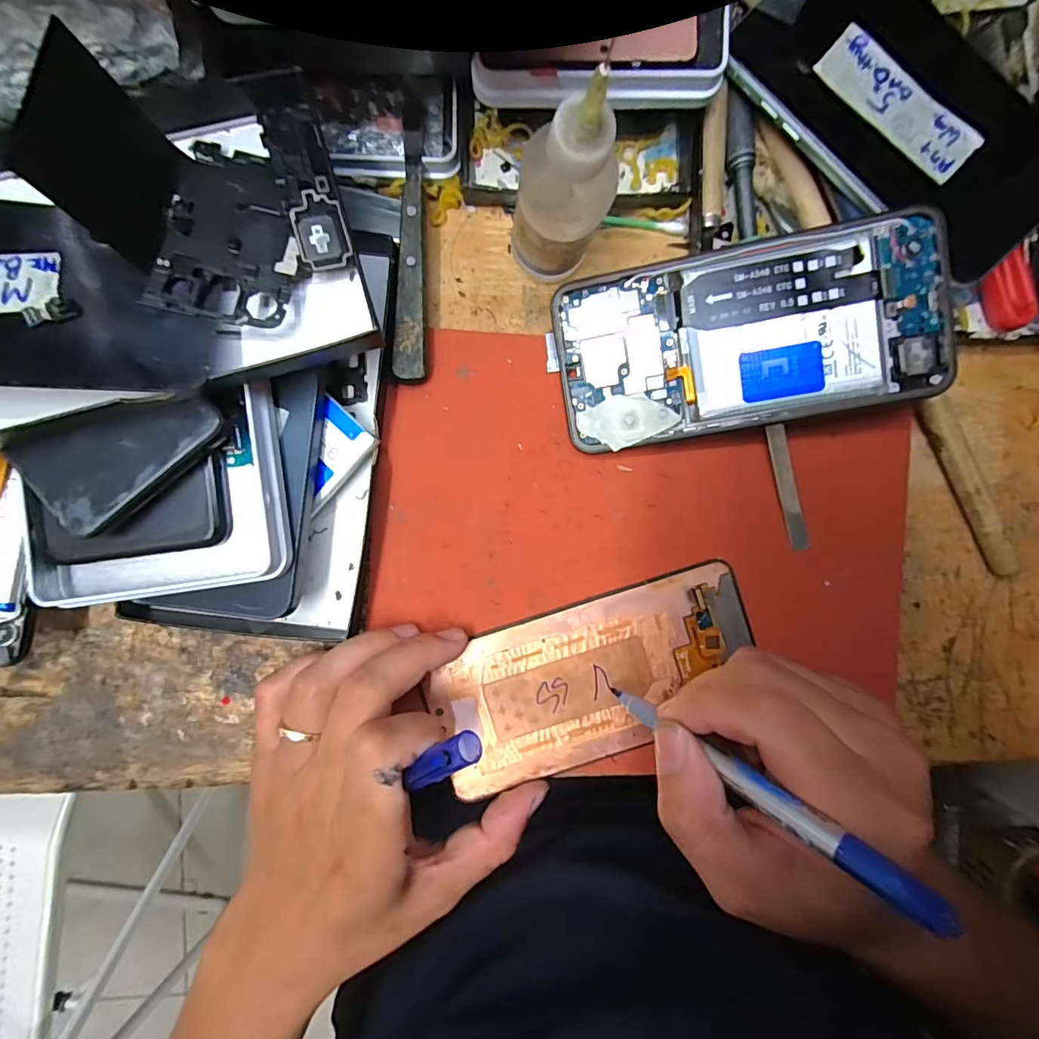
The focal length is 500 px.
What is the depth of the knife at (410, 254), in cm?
22.1
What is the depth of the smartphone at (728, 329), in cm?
21.3
